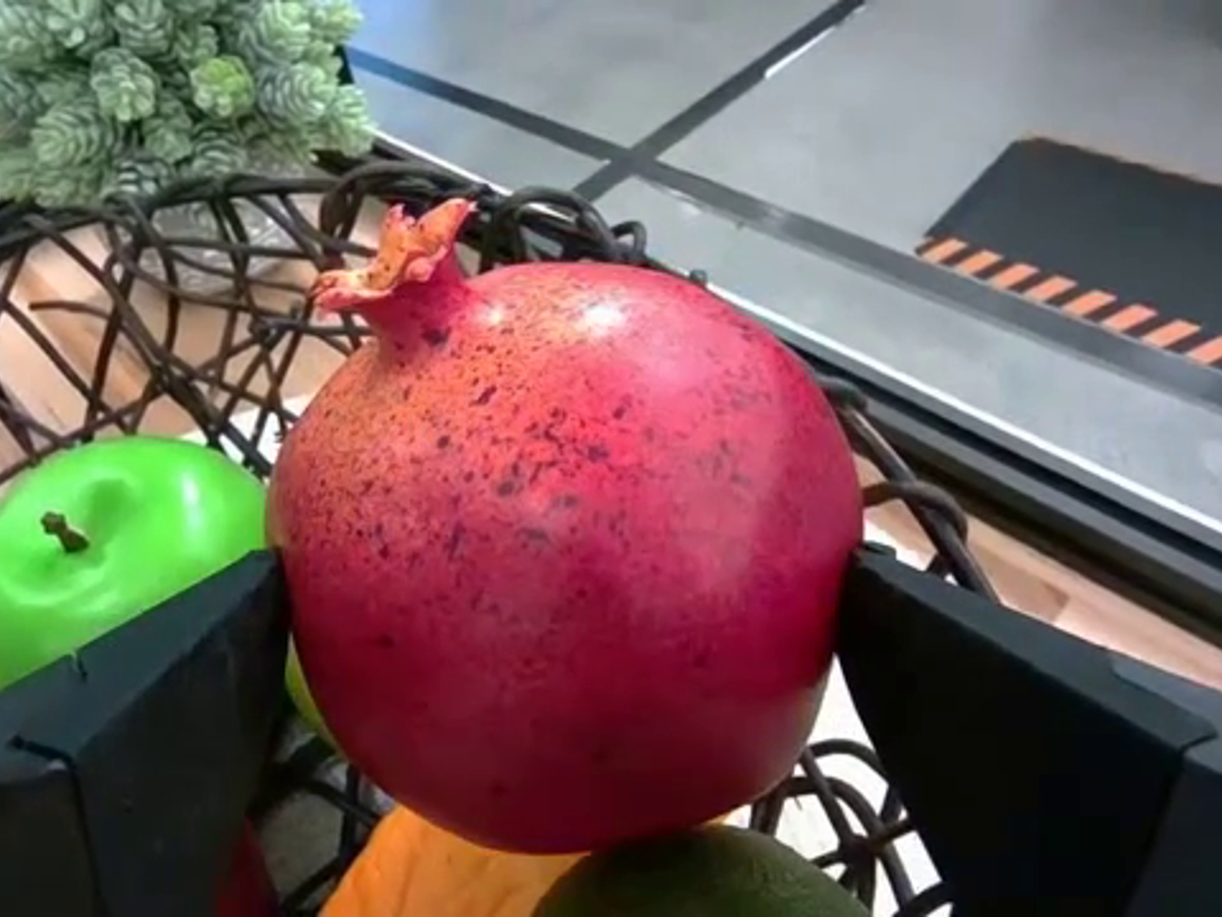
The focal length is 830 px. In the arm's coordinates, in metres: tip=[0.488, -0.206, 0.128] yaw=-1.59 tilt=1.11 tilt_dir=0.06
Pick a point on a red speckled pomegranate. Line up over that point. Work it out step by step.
Red speckled pomegranate: pixel (561, 485)
Spot straight below the gripper: (583, 595)
Error right in the image ≈ 0.000 m
Error up in the image ≈ -0.005 m (measured parallel to the ground, though from here the point appears above the landing spot)
Image right, in the arm's axes = (cos(yaw), sin(yaw)) = (cos(-1.59), sin(-1.59)) = (-0.019, -1.000)
Image up, in the arm's axes = (-sin(yaw), cos(yaw)) = (1.000, -0.019)
Move = error right · image right + error up · image up = 0.000 · (-0.019, -1.000) + (-0.005) · (1.000, -0.019) = (-0.005, 0.000) m
Target = tip + move = (0.488, -0.206) + (-0.005, 0.000) = (0.483, -0.206) m
Length of the move = √((-0.005)² + 0.000²) = 0.005 m
Lined up to begin with (within 0.02 m)? 0.005 < 0.02, so yes
